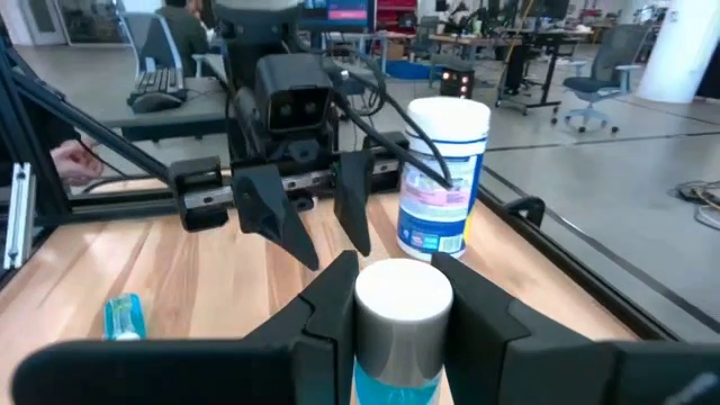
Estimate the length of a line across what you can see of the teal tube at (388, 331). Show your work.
Real size ~ 2.0 cm
Edges: (356, 331), (446, 332)
Size in the image = sqrt((446 - 356)**2 + (332 - 331)**2) = 90 px
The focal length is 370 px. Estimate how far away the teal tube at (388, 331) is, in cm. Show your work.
Depth = focal length * real size / size in the image = 370 * 2.0 / 90 = 8.2 cm
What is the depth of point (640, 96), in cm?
540.8
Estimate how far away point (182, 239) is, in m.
0.56
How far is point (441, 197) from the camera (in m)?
0.47
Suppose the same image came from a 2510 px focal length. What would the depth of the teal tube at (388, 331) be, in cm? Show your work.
Depth = focal length * real size / size in the image = 2510 * 2.0 / 90 = 55.8 cm
